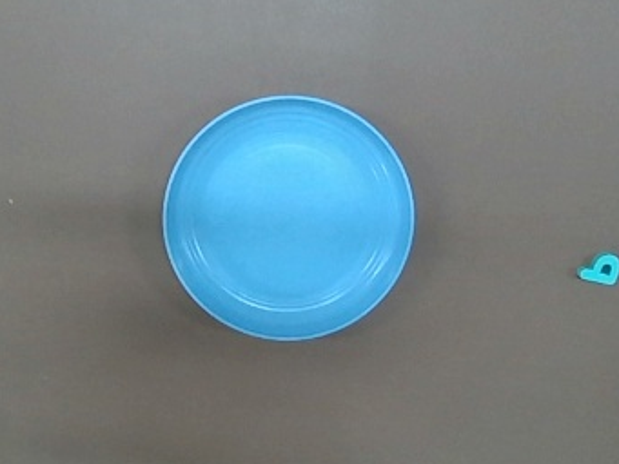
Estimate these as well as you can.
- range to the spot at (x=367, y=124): 0.536 m.
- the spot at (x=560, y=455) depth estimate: 0.644 m.
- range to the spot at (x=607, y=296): 0.614 m.
